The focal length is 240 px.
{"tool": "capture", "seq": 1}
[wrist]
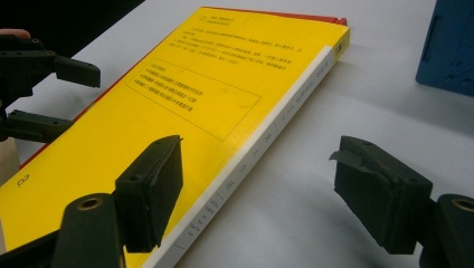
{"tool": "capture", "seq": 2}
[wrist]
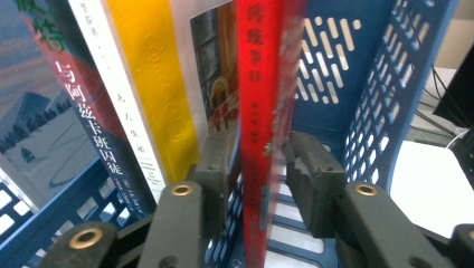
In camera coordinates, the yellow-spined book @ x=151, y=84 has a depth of 11.8 cm.
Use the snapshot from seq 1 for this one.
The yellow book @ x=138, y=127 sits 16.5 cm from the camera.
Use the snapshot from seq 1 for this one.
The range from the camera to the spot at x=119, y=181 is 6.3 cm.
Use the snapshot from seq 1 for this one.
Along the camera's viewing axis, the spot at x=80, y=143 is 17.7 cm out.
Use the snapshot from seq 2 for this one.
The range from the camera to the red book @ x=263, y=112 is 6.8 cm.
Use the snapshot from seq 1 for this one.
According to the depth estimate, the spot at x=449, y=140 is 11.3 cm from the camera.
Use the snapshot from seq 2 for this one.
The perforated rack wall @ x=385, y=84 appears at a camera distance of 16.5 cm.
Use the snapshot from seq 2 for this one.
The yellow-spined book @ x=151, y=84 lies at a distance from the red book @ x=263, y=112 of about 7.2 cm.
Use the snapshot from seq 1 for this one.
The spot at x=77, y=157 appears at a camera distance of 16.9 cm.
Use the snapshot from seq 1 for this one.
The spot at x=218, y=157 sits 12.9 cm from the camera.
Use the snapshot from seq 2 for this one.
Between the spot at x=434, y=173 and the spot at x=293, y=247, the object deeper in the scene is the spot at x=434, y=173.
